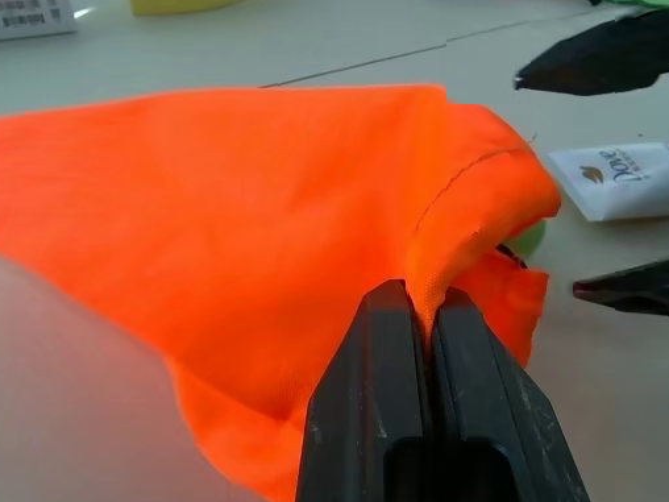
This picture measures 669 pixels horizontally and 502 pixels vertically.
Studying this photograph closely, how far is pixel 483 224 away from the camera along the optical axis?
3.49 inches

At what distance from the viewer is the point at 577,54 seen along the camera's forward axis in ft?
0.525

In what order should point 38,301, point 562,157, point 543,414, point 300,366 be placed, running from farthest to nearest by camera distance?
point 562,157 > point 38,301 > point 300,366 > point 543,414

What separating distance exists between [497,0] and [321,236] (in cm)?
48.2

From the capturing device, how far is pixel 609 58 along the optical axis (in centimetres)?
16.0

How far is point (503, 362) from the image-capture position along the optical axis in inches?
2.71

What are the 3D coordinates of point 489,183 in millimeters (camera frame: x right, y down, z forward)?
(29, -12, 95)

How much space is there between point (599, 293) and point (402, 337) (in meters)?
0.106

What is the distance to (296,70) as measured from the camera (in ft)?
1.112

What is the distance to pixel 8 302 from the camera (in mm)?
168

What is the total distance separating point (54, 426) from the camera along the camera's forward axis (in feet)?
0.453

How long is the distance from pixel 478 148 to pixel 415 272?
0.035 meters

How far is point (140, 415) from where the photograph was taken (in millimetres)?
136

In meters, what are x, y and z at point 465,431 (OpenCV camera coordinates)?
(0.016, 0.021, 0.060)

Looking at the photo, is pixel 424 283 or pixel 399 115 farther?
pixel 399 115

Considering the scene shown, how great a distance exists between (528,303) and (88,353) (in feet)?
0.412

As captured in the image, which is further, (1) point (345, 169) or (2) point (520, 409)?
(1) point (345, 169)

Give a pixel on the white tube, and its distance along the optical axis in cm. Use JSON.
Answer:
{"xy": [652, 178], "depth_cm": 23.3}
